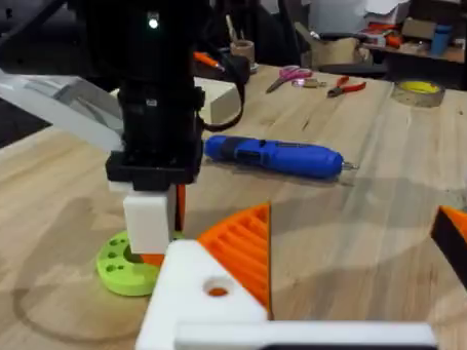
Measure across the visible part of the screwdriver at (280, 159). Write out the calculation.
True size ≈ 4.2 cm
Edge pixels: (279, 172), (283, 142)
Size in pixels = sqrt((283 - 279)^2 + (172 - 142)^2) = 30 px
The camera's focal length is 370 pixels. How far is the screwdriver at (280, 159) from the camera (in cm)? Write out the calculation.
Distance from the camera = focal length * true size / size in pixels = 370 * 4.2 / 30 = 51.8 cm
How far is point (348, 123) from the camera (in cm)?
70.2
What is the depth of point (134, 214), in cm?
30.2
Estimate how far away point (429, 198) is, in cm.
50.0
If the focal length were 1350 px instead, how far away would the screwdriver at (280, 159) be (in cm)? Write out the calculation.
Distance from the camera = focal length * true size / size in pixels = 1350 * 4.2 / 30 = 189.0 cm
